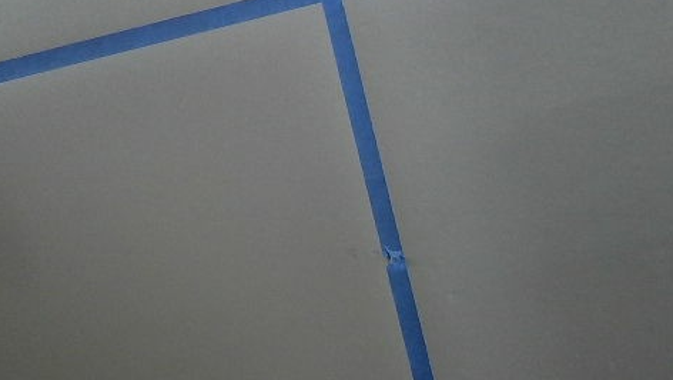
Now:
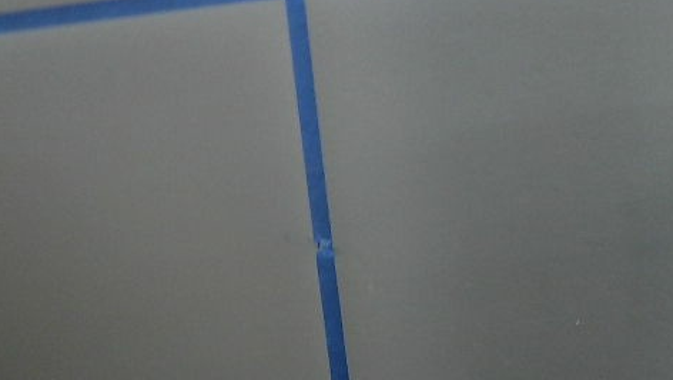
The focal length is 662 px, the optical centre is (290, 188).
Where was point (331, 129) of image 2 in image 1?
[386, 132]
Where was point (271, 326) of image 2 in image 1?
[347, 354]
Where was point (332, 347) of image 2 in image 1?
[417, 370]
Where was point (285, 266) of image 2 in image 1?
[355, 285]
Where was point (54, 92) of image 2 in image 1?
[95, 128]
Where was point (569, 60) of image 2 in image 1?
[628, 30]
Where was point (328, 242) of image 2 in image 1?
[398, 253]
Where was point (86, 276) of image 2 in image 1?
[143, 320]
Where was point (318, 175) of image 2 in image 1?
[379, 182]
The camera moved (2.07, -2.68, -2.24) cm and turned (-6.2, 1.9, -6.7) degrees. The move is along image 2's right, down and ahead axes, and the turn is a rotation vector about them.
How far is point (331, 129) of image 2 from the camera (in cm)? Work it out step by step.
Same point in image 1: (386, 132)
Lens distortion: small
Corrected for the turn = (386, 132) rotated by (6.2, -1.9, 6.7) degrees = (375, 70)
Parallax in y = 70 − 129 = -59 px
Pixels from centre = 70 − 188 = -118 px
Depth = (focal length × move down − pixels from centre × move ahead) ÷ parallax = (662 × (-2.68) − (-118) × (-2.24)) ÷ (-59) = (-1774.16 − 264.32) ÷ (-59) = -2038.48 ÷ (-59) = 34.6 cm
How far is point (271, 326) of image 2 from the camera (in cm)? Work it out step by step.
Same point in image 1: (347, 354)
Lens distortion: small
Corrected for the turn = (347, 354) rotated by (6.2, -1.9, 6.7) degrees = (309, 284)
Parallax in y = 284 − 326 = -42 px
Pixels from centre = 284 − 188 = 96 px
Depth = (focal length × move down − pixels from centre × move ahead) ÷ parallax = (662 × (-2.68) − 96 × (-2.24)) ÷ (-42) = (-1774.16 − (-215.04)) ÷ (-42) = -1559.12 ÷ (-42) = 37.1 cm
